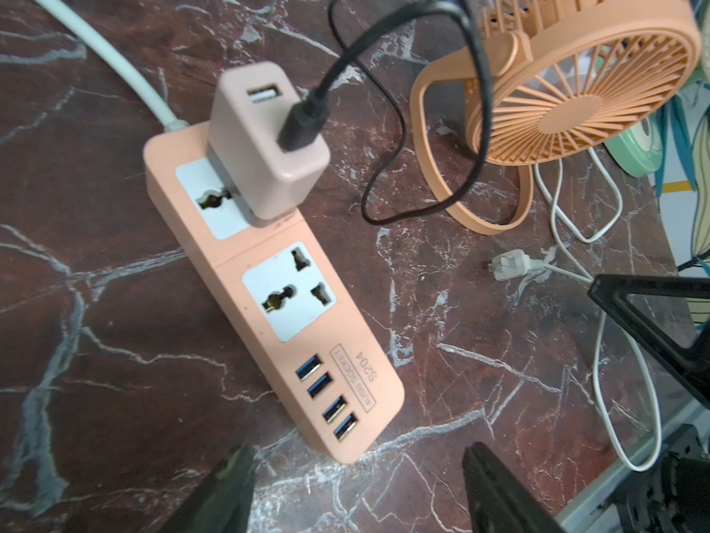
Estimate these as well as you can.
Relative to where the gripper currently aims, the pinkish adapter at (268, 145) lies 0.030 m left and 0.078 m up.
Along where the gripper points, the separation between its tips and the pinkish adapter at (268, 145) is 0.050 m.
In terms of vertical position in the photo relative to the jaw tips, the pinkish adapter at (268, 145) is further up.
